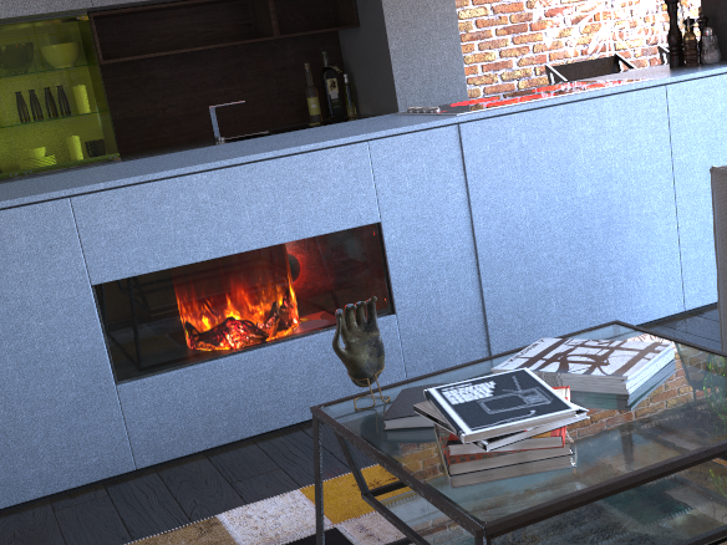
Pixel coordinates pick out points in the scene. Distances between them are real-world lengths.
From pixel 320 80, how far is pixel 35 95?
61.4 inches

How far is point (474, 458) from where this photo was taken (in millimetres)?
1746

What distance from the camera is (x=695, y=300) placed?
3.92 m

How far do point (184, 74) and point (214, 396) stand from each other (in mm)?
3235

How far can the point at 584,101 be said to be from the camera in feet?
11.9

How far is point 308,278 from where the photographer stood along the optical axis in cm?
339

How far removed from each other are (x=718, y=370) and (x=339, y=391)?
158 cm

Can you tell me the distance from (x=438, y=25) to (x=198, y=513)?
367 centimetres

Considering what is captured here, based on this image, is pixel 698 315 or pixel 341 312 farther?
pixel 698 315

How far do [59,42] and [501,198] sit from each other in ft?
9.45

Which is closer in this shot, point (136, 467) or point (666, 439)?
point (666, 439)

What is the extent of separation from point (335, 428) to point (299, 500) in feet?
2.47

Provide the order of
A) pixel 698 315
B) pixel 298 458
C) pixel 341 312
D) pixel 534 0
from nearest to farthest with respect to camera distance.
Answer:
pixel 341 312
pixel 298 458
pixel 698 315
pixel 534 0

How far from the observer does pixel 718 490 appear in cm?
204

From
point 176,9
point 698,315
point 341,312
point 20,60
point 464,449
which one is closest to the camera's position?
point 464,449

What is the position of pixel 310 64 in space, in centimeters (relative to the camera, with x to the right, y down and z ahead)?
(-29, -117, 641)

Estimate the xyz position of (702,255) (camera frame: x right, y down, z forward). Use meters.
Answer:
(1.22, -0.06, 3.91)

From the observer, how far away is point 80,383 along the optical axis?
3.17m

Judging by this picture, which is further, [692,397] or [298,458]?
[298,458]

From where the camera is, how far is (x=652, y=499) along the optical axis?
206 centimetres

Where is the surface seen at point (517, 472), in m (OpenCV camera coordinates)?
(0.25, 0.32, 1.76)

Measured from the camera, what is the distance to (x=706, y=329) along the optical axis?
3709mm

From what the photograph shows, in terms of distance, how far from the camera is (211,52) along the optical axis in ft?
20.3
